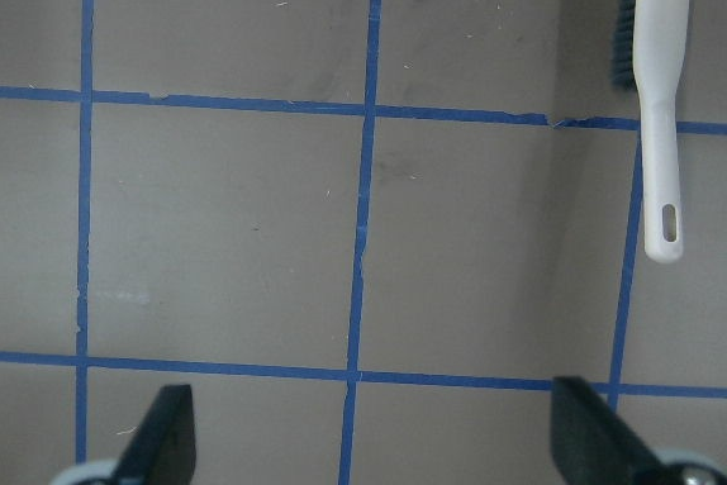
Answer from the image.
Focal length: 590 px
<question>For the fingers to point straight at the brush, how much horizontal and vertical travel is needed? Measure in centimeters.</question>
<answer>Right: 23.3 cm, up: 13.5 cm.</answer>
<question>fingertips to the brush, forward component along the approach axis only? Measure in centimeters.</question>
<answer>About 30.5 cm.</answer>
